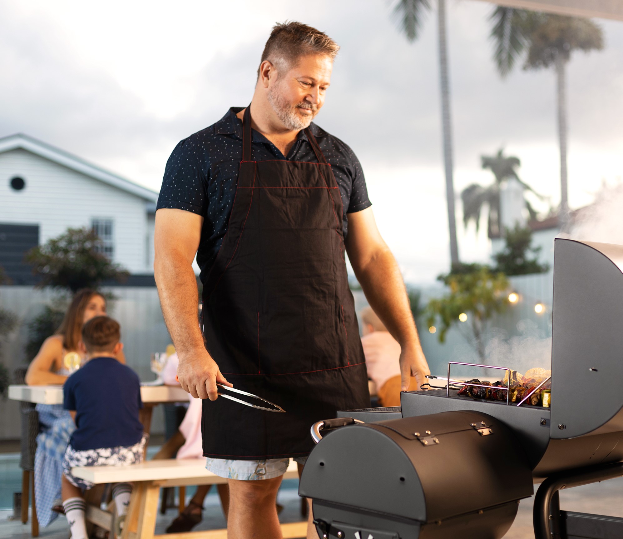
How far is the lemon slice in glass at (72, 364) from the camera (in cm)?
376.2
